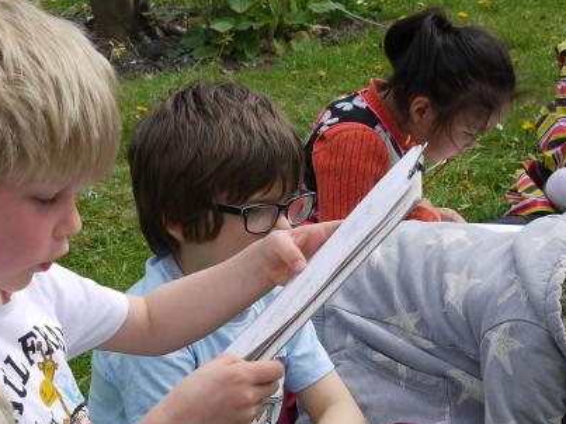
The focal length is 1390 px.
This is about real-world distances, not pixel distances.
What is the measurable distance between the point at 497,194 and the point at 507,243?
6.85 ft

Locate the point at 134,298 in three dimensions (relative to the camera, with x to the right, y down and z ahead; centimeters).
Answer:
(-23, 14, 221)

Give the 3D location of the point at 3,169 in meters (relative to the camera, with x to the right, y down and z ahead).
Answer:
(-0.35, -0.05, 1.73)

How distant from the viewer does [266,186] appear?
2670 mm

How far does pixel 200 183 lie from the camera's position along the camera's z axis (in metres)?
2.62

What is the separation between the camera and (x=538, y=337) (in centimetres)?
270

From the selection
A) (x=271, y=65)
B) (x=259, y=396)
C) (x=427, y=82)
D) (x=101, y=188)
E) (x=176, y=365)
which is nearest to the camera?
(x=259, y=396)

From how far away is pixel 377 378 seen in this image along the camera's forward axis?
303cm

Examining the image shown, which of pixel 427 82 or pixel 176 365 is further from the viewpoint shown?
pixel 427 82

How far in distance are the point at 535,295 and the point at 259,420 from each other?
594mm

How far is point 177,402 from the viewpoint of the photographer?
64.8 inches

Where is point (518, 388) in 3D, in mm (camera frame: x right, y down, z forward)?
(461, 344, 2708)

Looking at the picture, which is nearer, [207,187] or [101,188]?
[207,187]

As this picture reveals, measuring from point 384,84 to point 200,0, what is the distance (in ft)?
9.34

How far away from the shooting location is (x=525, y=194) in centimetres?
482

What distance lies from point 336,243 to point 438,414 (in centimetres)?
130

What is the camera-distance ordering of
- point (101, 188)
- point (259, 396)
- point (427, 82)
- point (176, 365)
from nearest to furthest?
point (259, 396), point (176, 365), point (427, 82), point (101, 188)

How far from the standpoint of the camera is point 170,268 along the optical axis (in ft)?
8.93

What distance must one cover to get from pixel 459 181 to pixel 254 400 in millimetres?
3462

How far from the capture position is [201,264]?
2.70 metres

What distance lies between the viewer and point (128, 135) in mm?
5401

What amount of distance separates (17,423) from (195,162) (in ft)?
2.95
